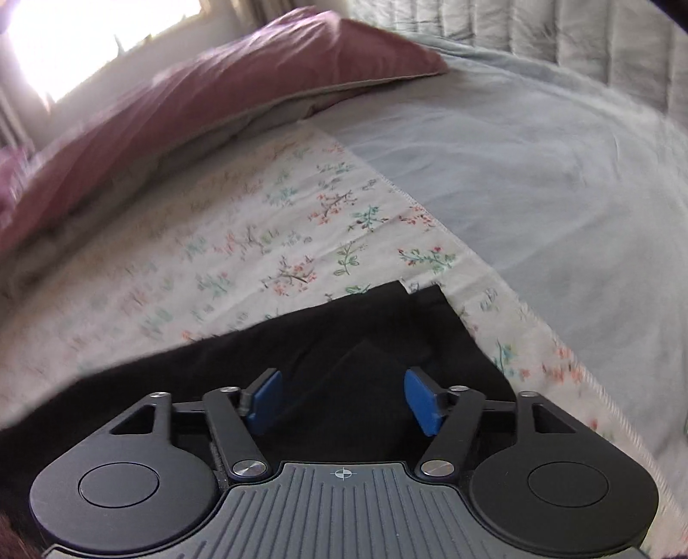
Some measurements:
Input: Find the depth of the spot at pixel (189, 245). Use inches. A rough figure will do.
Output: 13 in
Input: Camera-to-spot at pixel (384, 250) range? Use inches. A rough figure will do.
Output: 11 in
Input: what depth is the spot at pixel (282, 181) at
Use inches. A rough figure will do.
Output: 15 in
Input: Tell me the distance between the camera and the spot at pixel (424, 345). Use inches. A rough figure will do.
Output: 8 in
